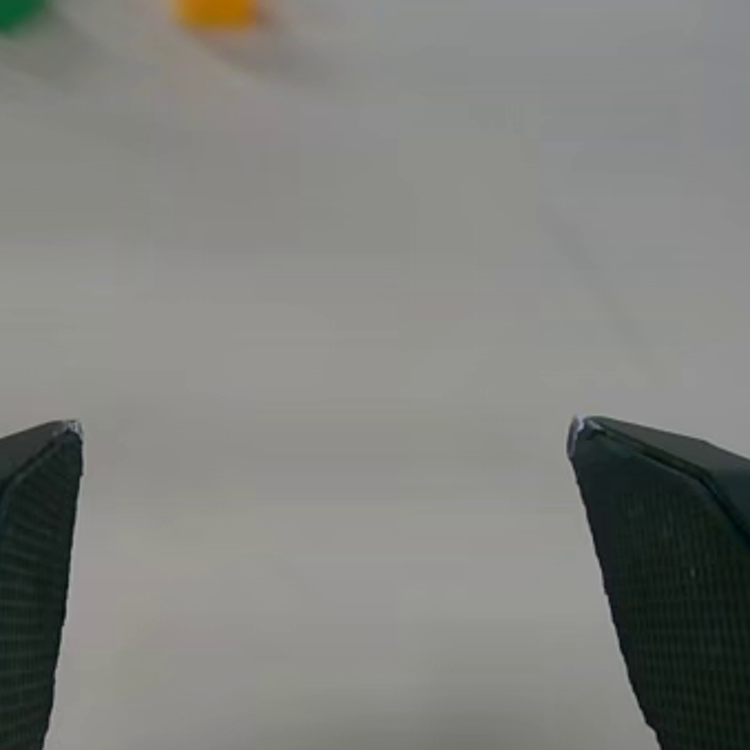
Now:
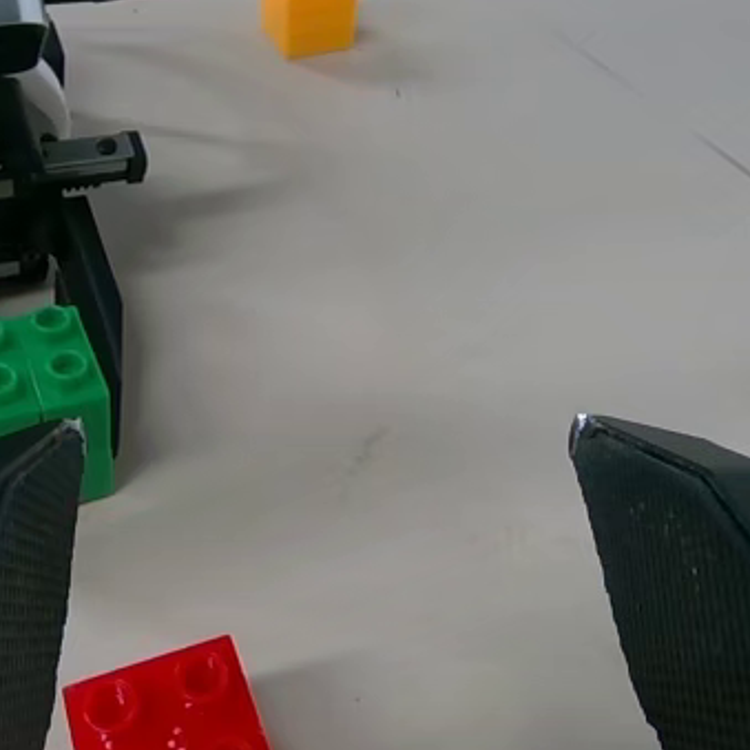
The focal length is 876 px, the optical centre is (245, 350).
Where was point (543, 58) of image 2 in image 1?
[429, 84]
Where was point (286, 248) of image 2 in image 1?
[106, 217]
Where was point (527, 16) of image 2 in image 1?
[432, 39]
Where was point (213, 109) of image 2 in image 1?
[88, 62]
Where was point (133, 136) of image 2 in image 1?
moved
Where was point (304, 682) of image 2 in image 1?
out of view
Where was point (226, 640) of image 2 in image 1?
out of view
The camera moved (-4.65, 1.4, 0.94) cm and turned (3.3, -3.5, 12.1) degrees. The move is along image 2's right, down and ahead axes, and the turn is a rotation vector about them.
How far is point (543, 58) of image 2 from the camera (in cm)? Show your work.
In image 1: (429, 84)
Lens distortion: small
With the camera's turn undone = (429, 84) rotated by (-3.3, 3.5, -12.1) degrees = (427, 97)
Parallax in x = 427 − 543 = -116 px
Pixels from centre = 427 − 245 = 182 px
Depth = (focal length × move right − pixels from centre × move ahead) ÷ parallax = (876 × (-4.65) − 182 × 0.94) ÷ (-116) = (-4073.4 − 171.08) ÷ (-116) = -4244.48 ÷ (-116) = 36.6 cm
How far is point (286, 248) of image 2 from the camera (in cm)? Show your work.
In image 1: (106, 217)
Lens distortion: small
With the camera's turn undone = (106, 217) rotated by (-3.3, 3.5, -12.1) degrees = (142, 295)
Parallax in x = 142 − 286 = -144 px
Pixels from centre = 142 − 245 = -103 px
Depth = (focal length × move right − pixels from centre × move ahead) ÷ parallax = (876 × (-4.65) − (-103) × 0.94) ÷ (-144) = (-4073.4 − (-96.82)) ÷ (-144) = -3976.58 ÷ (-144) = 27.6 cm
